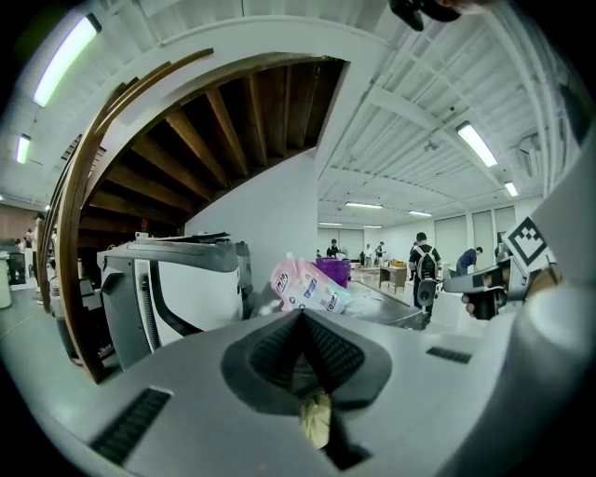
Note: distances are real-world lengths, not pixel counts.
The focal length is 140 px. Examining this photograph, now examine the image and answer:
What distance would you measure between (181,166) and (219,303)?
1.204m

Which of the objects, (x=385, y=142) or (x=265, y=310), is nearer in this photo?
(x=265, y=310)

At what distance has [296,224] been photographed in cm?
177.4

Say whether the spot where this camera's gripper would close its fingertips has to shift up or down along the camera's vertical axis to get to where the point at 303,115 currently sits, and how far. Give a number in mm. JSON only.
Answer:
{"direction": "up", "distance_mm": 1287}

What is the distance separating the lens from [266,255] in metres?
1.687

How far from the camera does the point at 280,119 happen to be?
3.439ft

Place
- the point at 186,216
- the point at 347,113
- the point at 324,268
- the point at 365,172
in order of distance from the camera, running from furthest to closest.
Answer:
the point at 365,172
the point at 186,216
the point at 347,113
the point at 324,268

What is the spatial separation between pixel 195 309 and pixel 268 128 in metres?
1.540

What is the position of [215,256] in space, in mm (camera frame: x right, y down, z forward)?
(-333, 68, 512)

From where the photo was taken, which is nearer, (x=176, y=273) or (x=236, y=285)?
(x=176, y=273)

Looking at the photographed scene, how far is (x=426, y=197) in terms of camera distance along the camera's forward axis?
9.974 ft

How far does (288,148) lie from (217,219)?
50.68 inches

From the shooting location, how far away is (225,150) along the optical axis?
3.458ft

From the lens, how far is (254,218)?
5.431ft

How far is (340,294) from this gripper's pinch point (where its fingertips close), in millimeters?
363

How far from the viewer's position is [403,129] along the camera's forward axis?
1277 mm

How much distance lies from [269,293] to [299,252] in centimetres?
118.1

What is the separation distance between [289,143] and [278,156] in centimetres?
21.3

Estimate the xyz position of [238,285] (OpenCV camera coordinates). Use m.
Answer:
(-0.306, 0.235, 0.666)

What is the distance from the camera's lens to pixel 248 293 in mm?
1350

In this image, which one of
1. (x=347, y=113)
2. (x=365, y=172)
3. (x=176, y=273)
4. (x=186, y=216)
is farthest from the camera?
(x=365, y=172)

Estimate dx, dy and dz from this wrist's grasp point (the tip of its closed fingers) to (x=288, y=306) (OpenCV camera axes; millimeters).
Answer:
(-41, 160, 308)

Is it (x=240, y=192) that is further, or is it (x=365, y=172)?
(x=365, y=172)

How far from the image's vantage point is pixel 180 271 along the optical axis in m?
0.394

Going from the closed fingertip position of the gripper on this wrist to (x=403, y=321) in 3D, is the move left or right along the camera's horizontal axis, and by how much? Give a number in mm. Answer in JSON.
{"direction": "right", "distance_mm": 324}

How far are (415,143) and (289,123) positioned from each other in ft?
5.928

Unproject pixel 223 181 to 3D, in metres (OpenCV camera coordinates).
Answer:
(-0.855, -0.670, 1.427)
